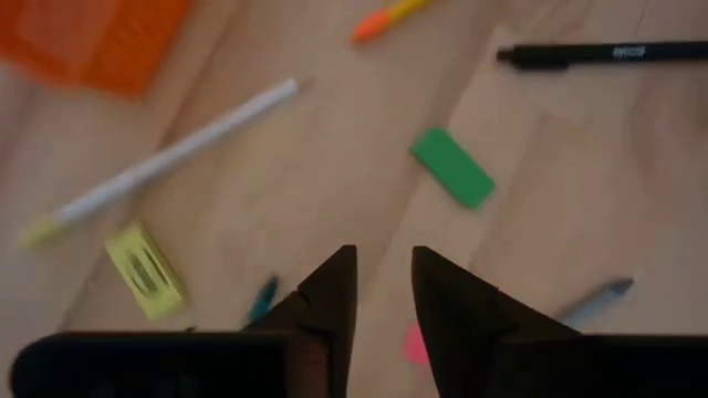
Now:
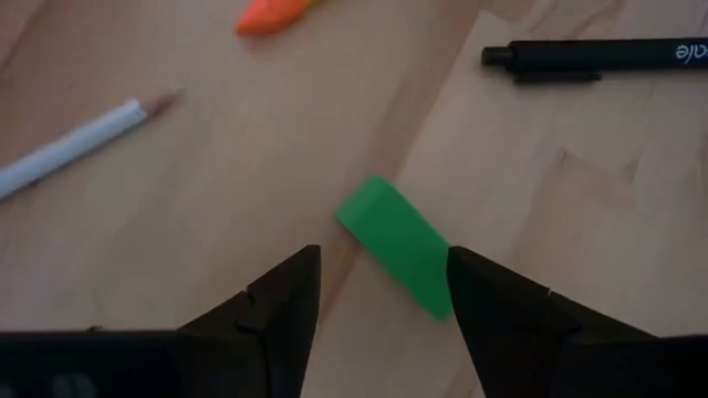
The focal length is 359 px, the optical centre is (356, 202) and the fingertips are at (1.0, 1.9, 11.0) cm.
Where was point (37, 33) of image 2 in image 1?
[228, 39]
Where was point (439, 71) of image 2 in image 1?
[471, 63]
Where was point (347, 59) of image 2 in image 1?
[416, 55]
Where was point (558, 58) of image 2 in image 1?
[544, 54]
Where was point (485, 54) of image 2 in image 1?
[498, 53]
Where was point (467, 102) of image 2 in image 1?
[488, 82]
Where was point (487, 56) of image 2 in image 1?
[501, 55]
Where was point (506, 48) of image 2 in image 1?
[512, 49]
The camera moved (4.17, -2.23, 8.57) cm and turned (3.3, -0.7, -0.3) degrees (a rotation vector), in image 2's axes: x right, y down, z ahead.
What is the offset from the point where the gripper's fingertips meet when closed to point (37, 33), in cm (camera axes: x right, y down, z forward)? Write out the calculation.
Same point in image 1: (228, 39)
Lens distortion: small
Corrected for the turn = (228, 39) rotated by (-3.3, 0.7, 0.3) degrees = (237, 63)
Parallax in x = 237 − 37 = 200 px
Pixels from centre = 237 − 356 = -119 px
Depth = (focal length × move right − pixels from centre × move ahead) / parallax = (359 × 4.17 − (-119) × 8.57) / 200 = (1497.03 − (-1019.83)) / 200 = 2516.86 / 200 = 12.6 cm
Right of the camera = (x − centre x) × depth / focal length = (37 − 356) × 12.6 / 359 = -11.2 cm
Down from the camera = (y − centre y) × depth / focal length = (33 − 202) × 12.6 / 359 = -5.9 cm
Offset = (right, down, depth) − fingertips = (-11.2, -5.9, 12.6) − (1.0, 1.9, 11.0) = (-12.2, -7.8, 1.6) cm
Is that point where the fingertips would close? no
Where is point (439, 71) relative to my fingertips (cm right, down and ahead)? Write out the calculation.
Same point in image 1: (471, 63)
Lens distortion: small
Corrected for the turn = (471, 63) rotated by (-3.3, 0.7, 0.3) degrees = (474, 86)
Parallax in x = 474 − 439 = 35 px
Pixels from centre = 474 − 356 = 118 px
Depth = (focal length × move right − pixels from centre × move ahead) / parallax = (359 × 4.17 − 118 × 8.57) / 35 = (1497.03 − 1011.26) / 35 = 485.77 / 35 = 13.9 cm
Right of the camera = (x − centre x) × depth / focal length = (439 − 356) × 13.9 / 359 = 3.2 cm
Down from the camera = (y − centre y) × depth / focal length = (71 − 202) × 13.9 / 359 = -5.1 cm
Offset = (right, down, depth) − fingertips = (3.2, -5.1, 13.9) − (1.0, 1.9, 11.0) = (2.2, -7.0, 2.9) cm
Is that point where the fingertips would close? no
